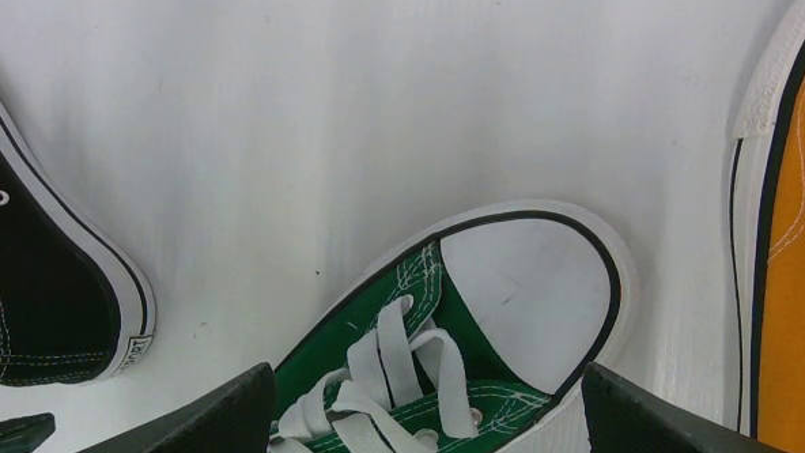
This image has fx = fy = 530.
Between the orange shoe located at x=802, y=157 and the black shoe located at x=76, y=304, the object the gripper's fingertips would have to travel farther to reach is the black shoe.
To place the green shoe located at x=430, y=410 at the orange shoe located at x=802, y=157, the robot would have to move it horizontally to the right in the image.
